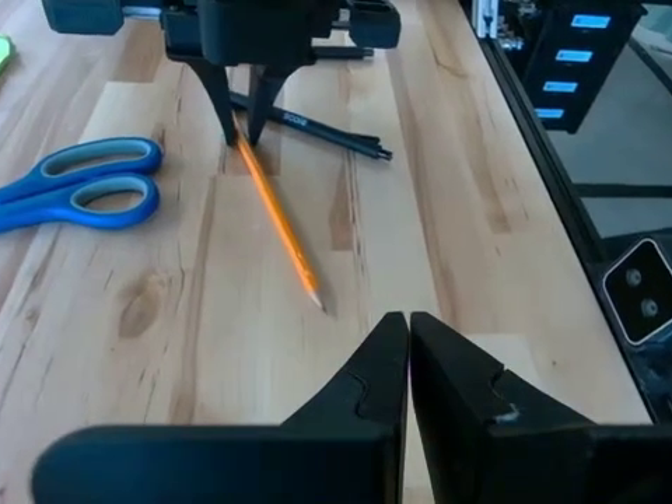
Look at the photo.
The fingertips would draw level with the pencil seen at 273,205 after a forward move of 7 inches.
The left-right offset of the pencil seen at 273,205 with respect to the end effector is 3 inches to the left.
